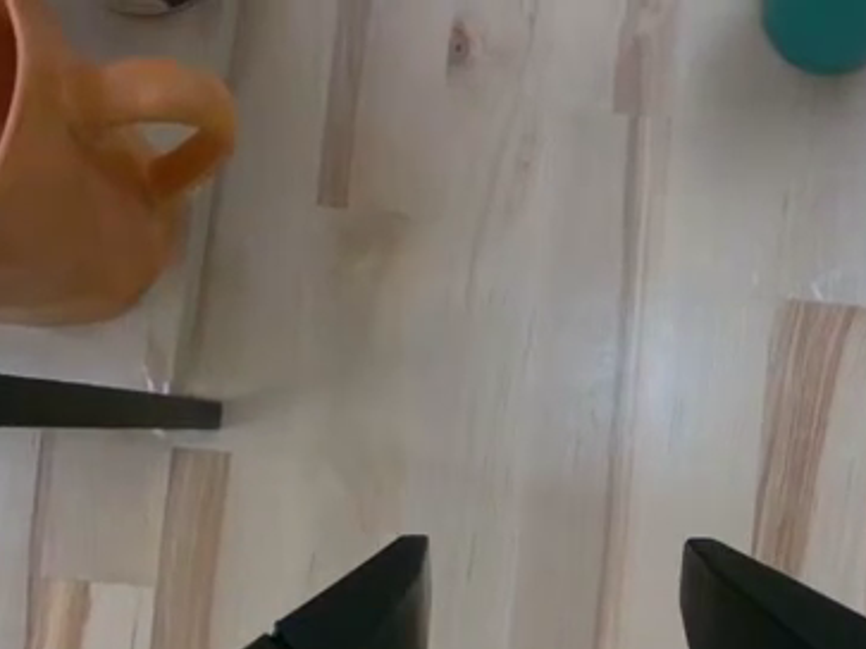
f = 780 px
1. To bring the handle located at (151, 91) to the dark teal-green cup located at (833, 34), is the motion to the right or to the left in the image?
[A] right
[B] left
A
2. Should the gripper move up or down in the image if it needs to get closer to the handle located at (151, 91)?
[A] down
[B] up
B
3. Camera-relative depth: does the dark teal-green cup located at (833, 34) move closer or farther to get to the handle located at (151, 91)?
[A] closer
[B] farther
A
